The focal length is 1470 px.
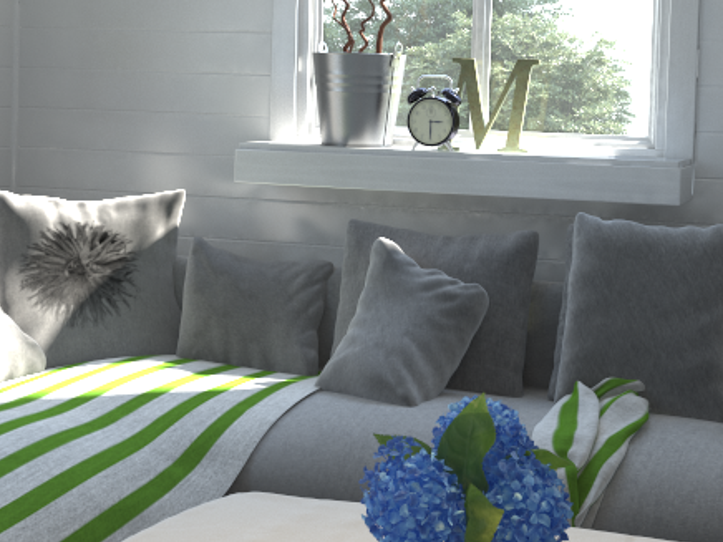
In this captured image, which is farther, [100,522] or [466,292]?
[466,292]

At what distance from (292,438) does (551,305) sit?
100 centimetres

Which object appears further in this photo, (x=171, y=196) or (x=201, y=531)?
(x=171, y=196)

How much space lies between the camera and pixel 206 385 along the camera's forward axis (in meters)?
4.35

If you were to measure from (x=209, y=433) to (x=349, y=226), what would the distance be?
1008mm

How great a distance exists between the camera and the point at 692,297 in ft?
13.5

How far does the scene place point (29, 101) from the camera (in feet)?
18.0

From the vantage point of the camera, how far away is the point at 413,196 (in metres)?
5.02

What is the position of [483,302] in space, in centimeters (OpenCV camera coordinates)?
(36, 9, 436)

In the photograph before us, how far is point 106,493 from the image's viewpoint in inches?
140

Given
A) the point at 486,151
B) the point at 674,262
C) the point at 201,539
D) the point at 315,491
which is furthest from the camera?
the point at 486,151

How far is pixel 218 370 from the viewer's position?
4590mm

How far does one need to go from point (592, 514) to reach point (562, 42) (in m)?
1.90

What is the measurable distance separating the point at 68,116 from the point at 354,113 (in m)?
1.23

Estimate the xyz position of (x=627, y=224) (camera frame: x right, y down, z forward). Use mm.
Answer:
(776, -135, 4256)

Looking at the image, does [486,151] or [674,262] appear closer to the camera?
[674,262]

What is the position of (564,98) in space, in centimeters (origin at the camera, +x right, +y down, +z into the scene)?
(68, -58, 488)

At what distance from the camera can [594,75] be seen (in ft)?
15.9

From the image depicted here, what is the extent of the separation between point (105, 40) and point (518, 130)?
1.61 m

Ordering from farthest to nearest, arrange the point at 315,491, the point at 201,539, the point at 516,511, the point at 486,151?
1. the point at 486,151
2. the point at 315,491
3. the point at 201,539
4. the point at 516,511

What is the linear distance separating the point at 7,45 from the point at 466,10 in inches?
68.2

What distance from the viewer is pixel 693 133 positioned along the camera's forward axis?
466 centimetres

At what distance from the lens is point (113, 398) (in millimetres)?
4133
